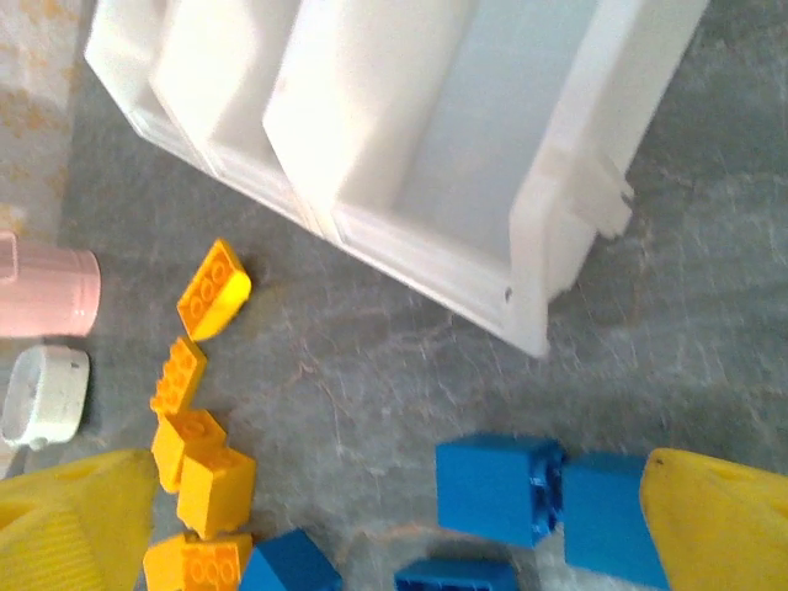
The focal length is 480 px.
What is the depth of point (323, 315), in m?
0.28
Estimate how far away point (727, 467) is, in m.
0.08
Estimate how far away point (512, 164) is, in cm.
21.2
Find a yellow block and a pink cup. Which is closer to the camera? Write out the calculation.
Yellow block: at (219, 288), depth ~ 30.9 cm
Pink cup: at (51, 283), depth ~ 43.5 cm
Depths: 30.9 < 43.5
Closer to the camera: yellow block
